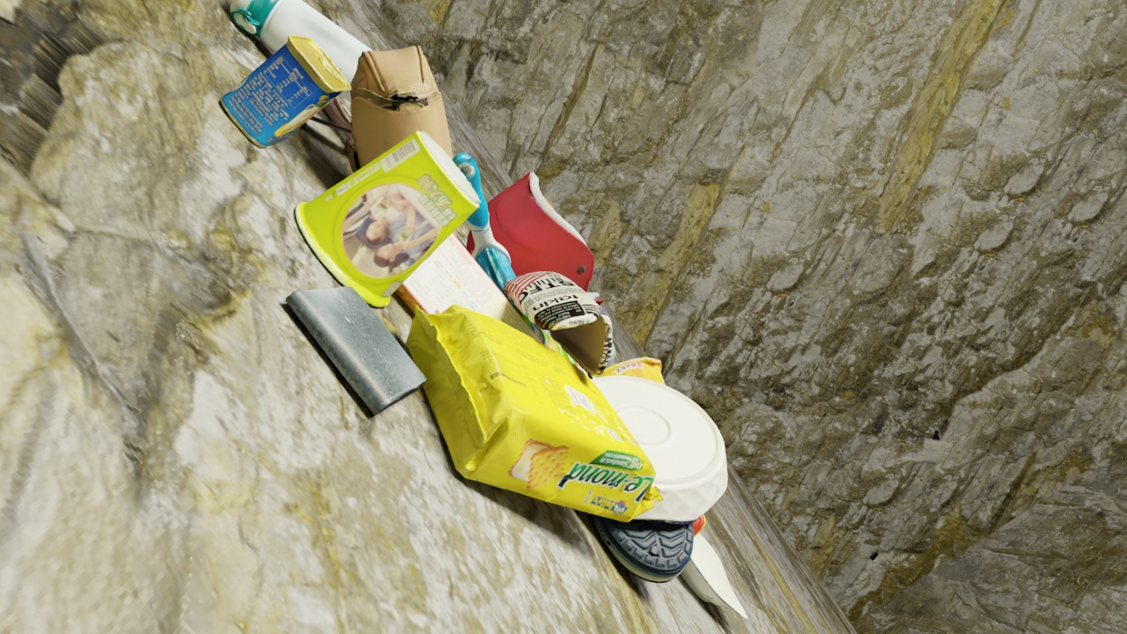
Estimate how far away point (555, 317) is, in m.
0.753
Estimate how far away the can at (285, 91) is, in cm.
71.0
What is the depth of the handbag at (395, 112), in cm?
81.5
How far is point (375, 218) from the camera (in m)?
0.625
